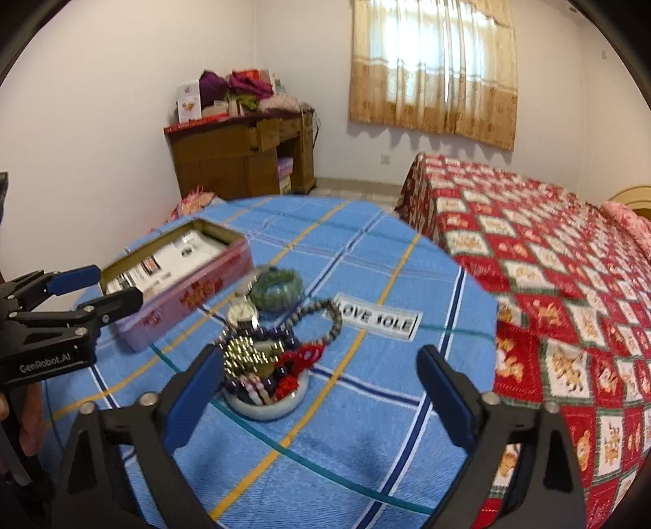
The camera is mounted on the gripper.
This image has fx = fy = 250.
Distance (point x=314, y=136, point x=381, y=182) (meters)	0.75
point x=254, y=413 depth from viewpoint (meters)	0.16
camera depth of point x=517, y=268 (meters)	0.30
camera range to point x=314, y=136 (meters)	1.98
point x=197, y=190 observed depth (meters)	1.22
